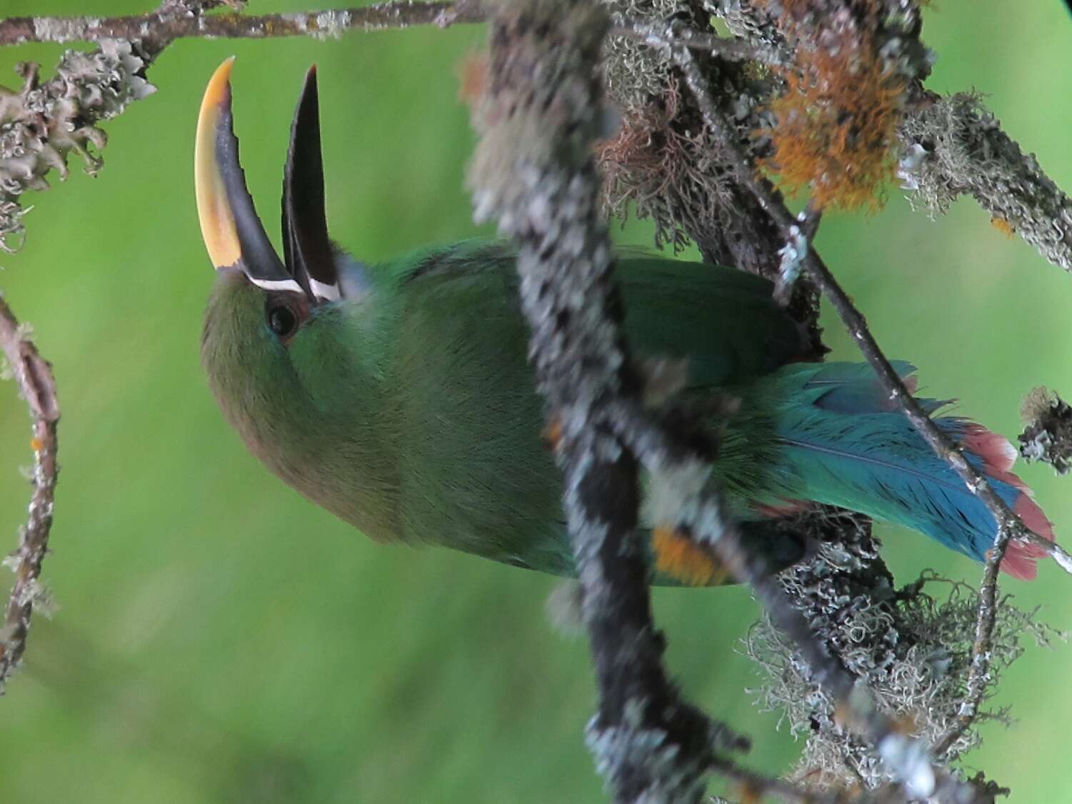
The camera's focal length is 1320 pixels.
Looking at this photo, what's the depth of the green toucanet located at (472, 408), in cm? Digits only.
36.3
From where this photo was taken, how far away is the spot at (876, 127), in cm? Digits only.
27.4
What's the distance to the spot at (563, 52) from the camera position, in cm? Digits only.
21.3
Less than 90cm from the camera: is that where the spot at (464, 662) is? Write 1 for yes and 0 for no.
1
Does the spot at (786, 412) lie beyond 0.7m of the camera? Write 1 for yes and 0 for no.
0
